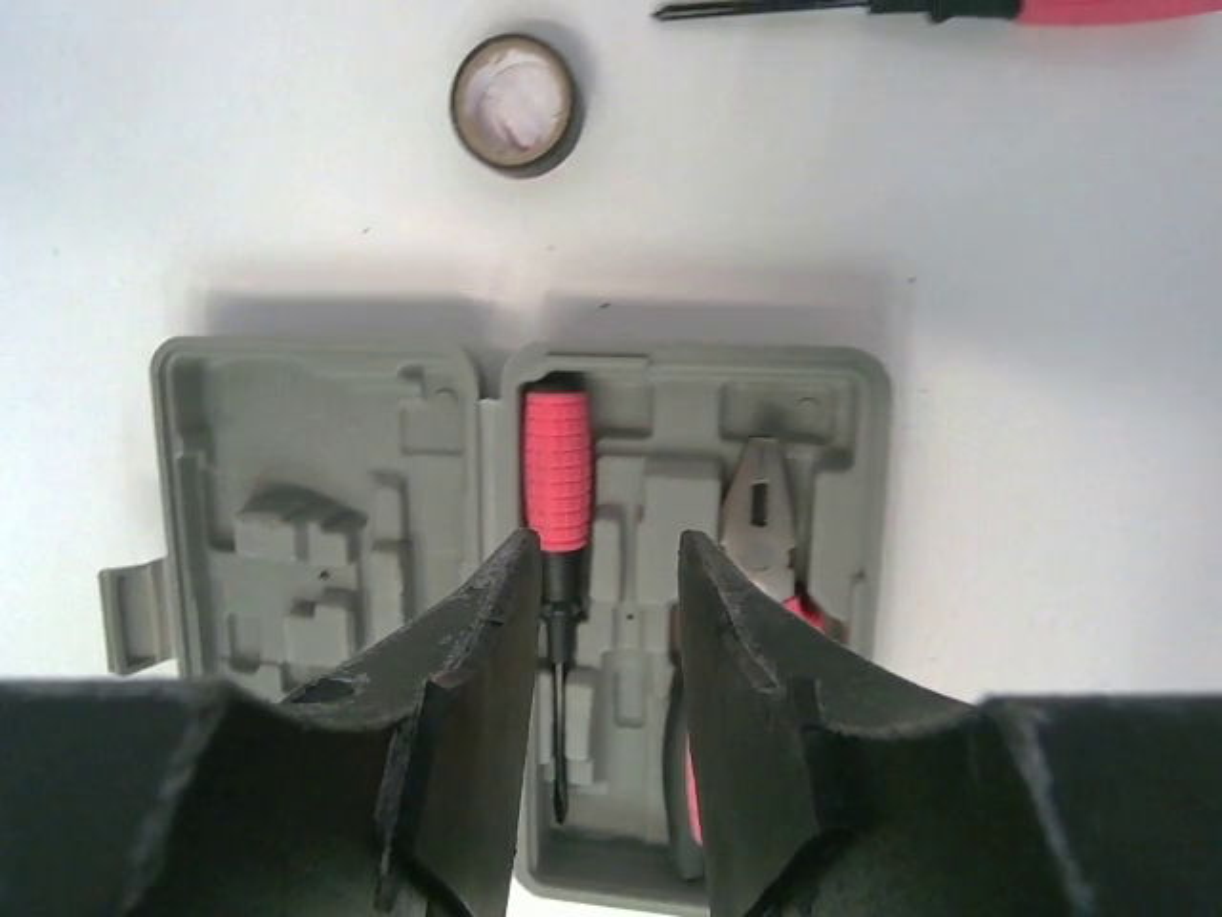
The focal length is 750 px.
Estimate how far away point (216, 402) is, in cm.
27.7
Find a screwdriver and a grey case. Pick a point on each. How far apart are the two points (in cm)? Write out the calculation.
Screwdriver: at (558, 459), depth ≈ 24.0 cm
Grey case: at (340, 486), depth ≈ 27.5 cm
Offset in the image plane ≈ 8.4 cm
Depth offset = 27.5 - 24.0 = 3.5 cm
Distance = √(offset in the image plane² + depth offset²) = √(8.4² + 3.5²) = 9.1 cm
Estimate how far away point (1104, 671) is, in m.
0.248
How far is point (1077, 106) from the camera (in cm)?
22.2
